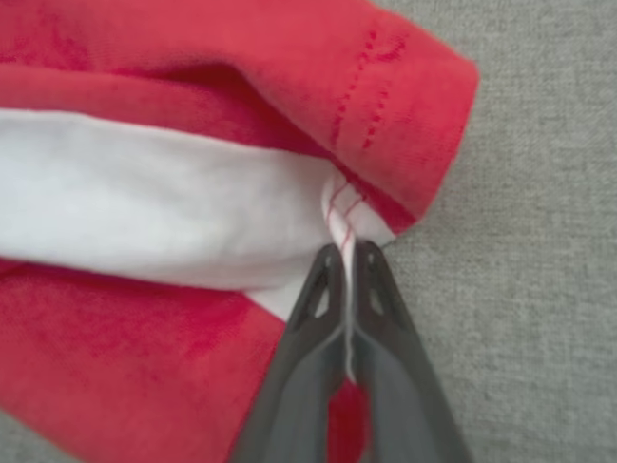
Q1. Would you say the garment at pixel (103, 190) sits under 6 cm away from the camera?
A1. Nope.

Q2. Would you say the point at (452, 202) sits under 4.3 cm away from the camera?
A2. Nope.

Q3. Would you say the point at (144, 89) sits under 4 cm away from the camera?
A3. Nope.

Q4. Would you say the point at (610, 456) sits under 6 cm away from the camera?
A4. Nope.

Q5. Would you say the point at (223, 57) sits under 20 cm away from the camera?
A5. Yep.

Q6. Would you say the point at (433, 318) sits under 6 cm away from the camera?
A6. Nope.

